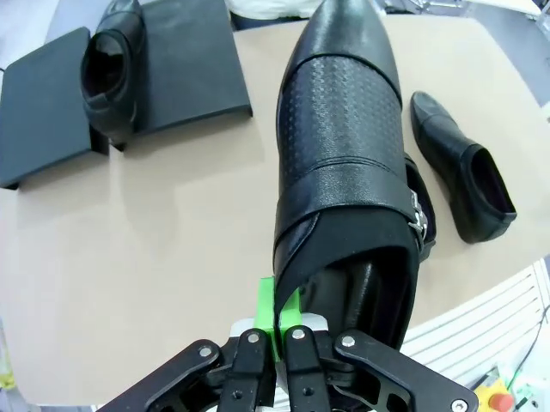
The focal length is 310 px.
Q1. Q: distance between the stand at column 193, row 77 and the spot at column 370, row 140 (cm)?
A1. I'd say 36.4 cm.

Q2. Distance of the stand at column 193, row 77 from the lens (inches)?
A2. Somewhere near 16.3 in.

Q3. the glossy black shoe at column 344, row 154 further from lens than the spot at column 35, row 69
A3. no

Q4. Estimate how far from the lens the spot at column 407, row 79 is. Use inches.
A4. The depth is 20.1 in.

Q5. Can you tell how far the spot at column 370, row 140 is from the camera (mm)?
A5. Around 134 mm.

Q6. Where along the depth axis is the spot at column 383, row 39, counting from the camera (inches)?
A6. Approximately 6.6 in.

